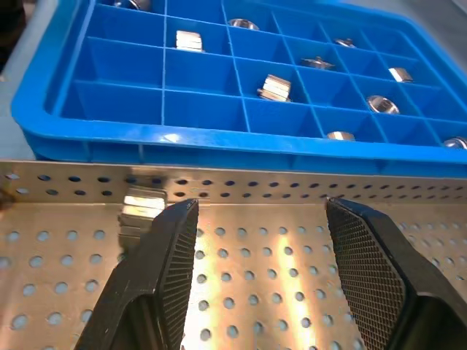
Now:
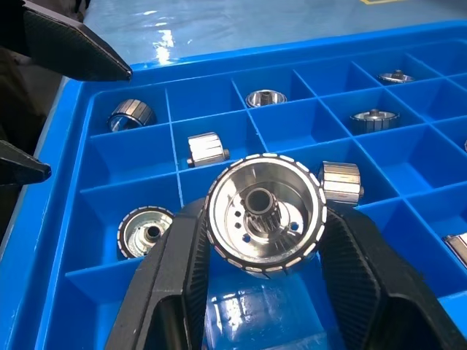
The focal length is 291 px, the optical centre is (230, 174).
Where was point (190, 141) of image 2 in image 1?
[178, 32]
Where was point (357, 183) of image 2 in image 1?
[287, 91]
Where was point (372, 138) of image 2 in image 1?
[308, 71]
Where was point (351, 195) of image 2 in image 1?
[280, 97]
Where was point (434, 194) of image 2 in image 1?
[332, 109]
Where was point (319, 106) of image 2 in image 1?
[281, 40]
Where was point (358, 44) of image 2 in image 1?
[325, 7]
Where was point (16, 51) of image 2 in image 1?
out of view
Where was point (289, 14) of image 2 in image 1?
out of view
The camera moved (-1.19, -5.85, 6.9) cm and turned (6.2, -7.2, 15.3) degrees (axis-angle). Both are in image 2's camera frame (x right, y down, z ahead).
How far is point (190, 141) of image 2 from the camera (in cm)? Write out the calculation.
Match in image 1: (178, 32)
Lens distortion: small
Corrected for the turn = (178, 32) rotated by (-6.2, 7.2, -15.3) degrees = (187, 84)
Disparity in y = 84 - 141 = -57 px
Pixels from centre = 84 - 174 = -90 px
Depth = (focal length * move down - pixels from centre * move ahead) / disparity = (291 * (-5.85) - (-90) * 6.9) / (-57) = (-1702.35 - (-621)) / (-57) = -1081.35 / (-57) = 19.0 cm
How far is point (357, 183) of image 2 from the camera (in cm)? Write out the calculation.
Match in image 1: (287, 91)
Lens distortion: small
Corrected for the turn = (287, 91) rotated by (-6.2, 7.2, -15.3) degrees = (303, 105)
Disparity in y = 105 - 183 = -78 px
Pixels from centre = 105 - 174 = -69 px
Depth = (focal length * move down - pixels from centre * move ahead) / disparity = (291 * (-5.85) - (-69) * 6.9) / (-78) = (-1702.35 - (-476.1)) / (-78) = -1226.25 / (-78) = 15.7 cm
